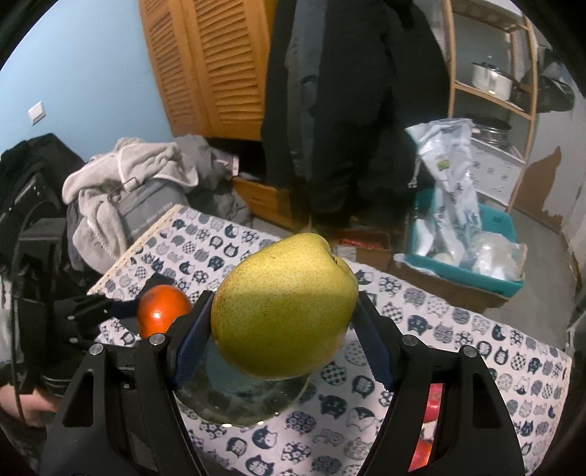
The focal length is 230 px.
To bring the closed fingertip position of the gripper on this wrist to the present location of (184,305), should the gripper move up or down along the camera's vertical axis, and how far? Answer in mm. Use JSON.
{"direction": "down", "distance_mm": 23}

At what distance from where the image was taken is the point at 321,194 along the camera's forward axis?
58.9cm

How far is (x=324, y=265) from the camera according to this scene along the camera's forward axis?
4.02 inches

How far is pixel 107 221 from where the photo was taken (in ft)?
1.52

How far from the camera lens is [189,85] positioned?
0.74 metres

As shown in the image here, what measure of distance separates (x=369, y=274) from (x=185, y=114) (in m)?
1.03

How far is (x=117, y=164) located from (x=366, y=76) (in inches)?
27.53

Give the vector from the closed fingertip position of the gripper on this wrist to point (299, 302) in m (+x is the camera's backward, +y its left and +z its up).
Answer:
(0.038, -0.005, 0.010)

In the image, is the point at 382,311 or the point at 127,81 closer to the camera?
the point at 382,311

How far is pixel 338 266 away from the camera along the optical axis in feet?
0.36

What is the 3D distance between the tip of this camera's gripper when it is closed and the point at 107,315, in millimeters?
182

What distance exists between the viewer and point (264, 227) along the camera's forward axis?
1066 mm

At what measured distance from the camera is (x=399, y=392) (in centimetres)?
5.0

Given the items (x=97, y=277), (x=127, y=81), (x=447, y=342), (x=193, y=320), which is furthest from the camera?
(x=127, y=81)

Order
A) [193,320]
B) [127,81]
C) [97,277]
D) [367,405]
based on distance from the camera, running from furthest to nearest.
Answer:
[127,81] > [97,277] > [367,405] > [193,320]

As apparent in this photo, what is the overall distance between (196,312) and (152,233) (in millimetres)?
573

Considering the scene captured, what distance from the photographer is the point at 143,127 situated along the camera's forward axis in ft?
2.99

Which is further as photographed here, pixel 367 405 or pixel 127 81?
pixel 127 81

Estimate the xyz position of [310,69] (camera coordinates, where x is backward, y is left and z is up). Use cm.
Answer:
(-41.8, -6.4, 39.1)

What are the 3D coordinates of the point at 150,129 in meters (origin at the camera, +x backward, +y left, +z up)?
(-0.949, 0.704, 0.570)

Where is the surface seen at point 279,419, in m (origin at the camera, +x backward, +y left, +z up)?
(-0.231, 0.005, -0.245)

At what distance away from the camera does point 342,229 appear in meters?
0.86

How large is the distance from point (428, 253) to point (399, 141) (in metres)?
0.28

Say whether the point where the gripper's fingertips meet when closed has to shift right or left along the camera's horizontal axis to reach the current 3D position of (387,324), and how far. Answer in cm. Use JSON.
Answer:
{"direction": "right", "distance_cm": 4.2}

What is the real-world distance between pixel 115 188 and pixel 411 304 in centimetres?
82.0

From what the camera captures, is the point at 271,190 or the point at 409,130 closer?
the point at 409,130

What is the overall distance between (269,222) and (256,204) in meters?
0.11
